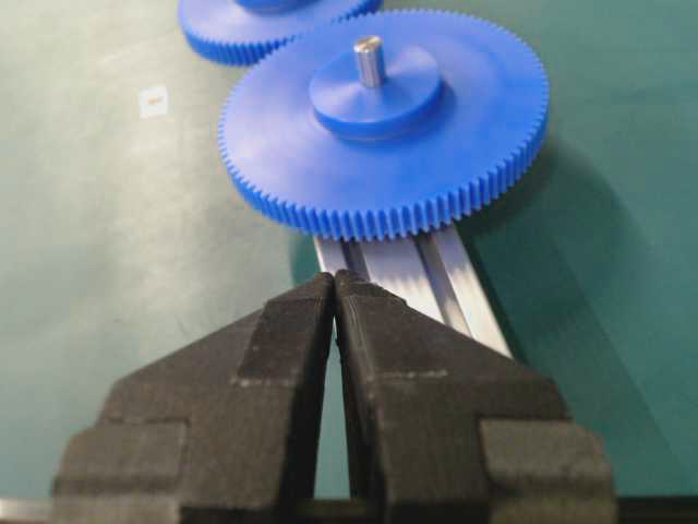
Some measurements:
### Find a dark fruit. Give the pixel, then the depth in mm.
No dark fruit in this image

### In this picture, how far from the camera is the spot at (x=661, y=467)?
Roughly 243 millimetres

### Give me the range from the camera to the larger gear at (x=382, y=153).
Roughly 300 millimetres

